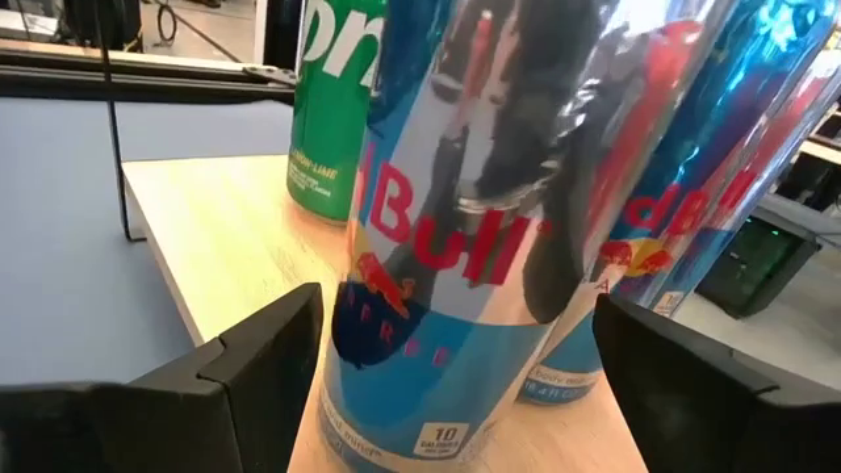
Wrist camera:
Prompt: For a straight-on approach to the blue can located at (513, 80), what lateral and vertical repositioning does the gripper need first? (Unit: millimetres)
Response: right 3, up 55

